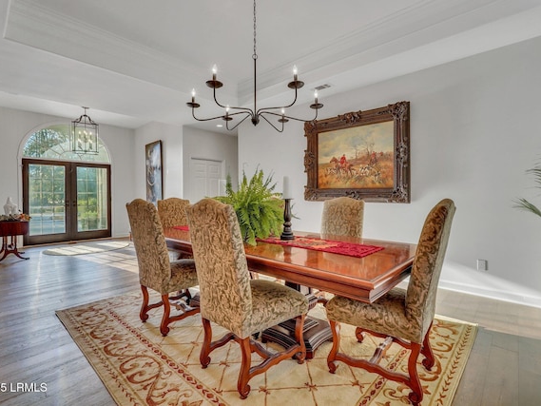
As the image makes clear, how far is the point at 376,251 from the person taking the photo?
1904 mm

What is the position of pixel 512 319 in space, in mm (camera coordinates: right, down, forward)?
(2133, 1028, 2479)

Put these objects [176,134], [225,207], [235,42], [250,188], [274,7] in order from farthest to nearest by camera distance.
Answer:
[176,134], [235,42], [274,7], [250,188], [225,207]

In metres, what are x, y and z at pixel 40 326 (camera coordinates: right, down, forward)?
(-1.93, 1.04, 2.45)

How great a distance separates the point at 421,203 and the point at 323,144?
5.21ft

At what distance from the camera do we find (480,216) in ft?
9.96

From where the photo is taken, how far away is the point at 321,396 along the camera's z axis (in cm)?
158

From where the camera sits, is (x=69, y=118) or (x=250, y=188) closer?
(x=250, y=188)

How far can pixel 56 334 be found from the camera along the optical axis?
7.62 feet

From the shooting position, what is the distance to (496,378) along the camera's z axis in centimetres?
169

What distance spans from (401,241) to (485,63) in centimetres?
212

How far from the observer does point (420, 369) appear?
5.85 feet

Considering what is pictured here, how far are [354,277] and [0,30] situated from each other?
364 cm

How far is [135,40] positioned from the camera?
3387 mm

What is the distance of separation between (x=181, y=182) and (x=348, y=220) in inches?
166

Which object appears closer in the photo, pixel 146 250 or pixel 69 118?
pixel 146 250

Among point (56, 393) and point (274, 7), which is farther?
point (274, 7)

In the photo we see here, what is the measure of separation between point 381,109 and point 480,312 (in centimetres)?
248

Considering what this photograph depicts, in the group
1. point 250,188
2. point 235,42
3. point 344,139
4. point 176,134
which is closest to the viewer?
point 250,188

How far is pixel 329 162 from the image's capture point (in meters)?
4.18

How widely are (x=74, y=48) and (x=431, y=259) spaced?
3.86m

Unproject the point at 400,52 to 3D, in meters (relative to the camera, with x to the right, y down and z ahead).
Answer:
(1.35, -1.56, 2.95)

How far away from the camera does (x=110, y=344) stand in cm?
216
